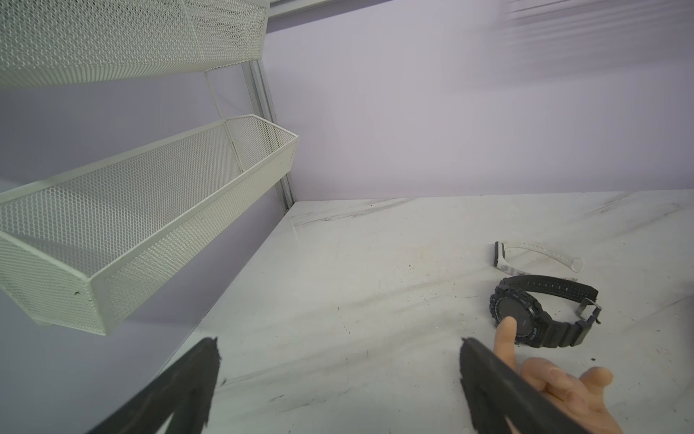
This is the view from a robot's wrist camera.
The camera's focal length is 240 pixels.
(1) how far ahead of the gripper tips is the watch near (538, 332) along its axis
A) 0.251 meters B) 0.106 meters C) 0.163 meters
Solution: B
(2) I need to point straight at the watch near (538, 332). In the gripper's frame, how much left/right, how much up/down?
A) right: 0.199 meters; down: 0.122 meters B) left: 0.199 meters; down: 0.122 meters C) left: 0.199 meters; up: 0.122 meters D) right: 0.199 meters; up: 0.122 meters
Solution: A
